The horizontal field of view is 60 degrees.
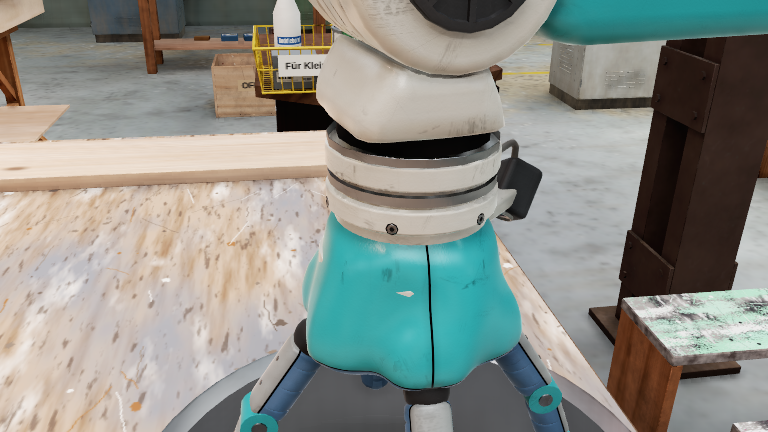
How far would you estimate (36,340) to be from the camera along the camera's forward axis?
22.96 inches

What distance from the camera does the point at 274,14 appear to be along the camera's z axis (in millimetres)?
1701

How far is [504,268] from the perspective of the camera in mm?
712

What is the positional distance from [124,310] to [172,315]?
48 mm

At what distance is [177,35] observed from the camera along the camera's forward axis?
21.328ft

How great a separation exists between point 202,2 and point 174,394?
7.444 m

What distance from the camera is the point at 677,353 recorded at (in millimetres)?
1311

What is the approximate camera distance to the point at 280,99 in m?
1.661

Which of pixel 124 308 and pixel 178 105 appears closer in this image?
pixel 124 308

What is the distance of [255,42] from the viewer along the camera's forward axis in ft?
5.470

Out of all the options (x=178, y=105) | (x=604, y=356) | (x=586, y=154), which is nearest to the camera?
(x=604, y=356)

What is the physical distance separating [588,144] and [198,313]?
3489 mm

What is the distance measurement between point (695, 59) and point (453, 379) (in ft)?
5.480

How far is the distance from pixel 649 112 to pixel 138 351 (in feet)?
14.478

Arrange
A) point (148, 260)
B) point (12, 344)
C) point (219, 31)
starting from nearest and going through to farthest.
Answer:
point (12, 344)
point (148, 260)
point (219, 31)

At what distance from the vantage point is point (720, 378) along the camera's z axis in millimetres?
1906

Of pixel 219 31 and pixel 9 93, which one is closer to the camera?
pixel 9 93

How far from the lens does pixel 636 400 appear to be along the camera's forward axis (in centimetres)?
146.1

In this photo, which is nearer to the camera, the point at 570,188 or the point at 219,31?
the point at 570,188

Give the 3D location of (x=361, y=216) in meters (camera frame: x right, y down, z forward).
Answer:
(-0.007, 0.000, 0.211)

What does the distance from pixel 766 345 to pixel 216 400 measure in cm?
132.4

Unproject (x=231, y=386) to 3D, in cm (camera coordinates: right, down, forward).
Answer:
(-8.1, 9.0, 35.2)

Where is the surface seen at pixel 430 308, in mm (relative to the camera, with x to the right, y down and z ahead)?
(15, 30, 214)
